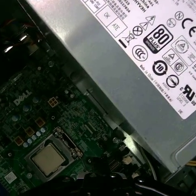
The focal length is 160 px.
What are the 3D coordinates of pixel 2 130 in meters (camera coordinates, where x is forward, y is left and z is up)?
(0.206, 0.126, -0.044)

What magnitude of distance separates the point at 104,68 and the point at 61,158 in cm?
16.9

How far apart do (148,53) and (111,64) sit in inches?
0.69

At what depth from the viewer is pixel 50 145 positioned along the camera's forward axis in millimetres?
204

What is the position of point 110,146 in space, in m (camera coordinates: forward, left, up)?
(0.215, -0.016, -0.064)

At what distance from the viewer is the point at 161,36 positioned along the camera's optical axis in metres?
0.074

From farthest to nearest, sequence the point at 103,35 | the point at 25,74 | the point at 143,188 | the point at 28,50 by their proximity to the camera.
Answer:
the point at 25,74, the point at 28,50, the point at 143,188, the point at 103,35

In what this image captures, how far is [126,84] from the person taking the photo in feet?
0.240

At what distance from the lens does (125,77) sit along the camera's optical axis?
0.240 ft

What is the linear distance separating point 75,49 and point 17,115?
17.1cm

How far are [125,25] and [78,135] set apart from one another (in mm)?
166

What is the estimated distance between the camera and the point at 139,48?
0.242 feet

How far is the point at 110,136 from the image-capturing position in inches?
8.49

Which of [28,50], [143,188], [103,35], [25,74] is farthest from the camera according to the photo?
[25,74]

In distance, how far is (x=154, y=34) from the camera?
7.4 cm

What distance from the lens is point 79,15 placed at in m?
0.072

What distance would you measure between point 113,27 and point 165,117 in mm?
46

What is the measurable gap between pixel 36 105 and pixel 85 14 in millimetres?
163

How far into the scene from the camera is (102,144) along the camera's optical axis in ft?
0.704

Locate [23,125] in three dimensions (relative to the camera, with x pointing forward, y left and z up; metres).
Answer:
(0.207, 0.098, -0.036)

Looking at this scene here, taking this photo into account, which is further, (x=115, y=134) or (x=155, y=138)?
(x=115, y=134)

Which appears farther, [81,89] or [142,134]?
[81,89]
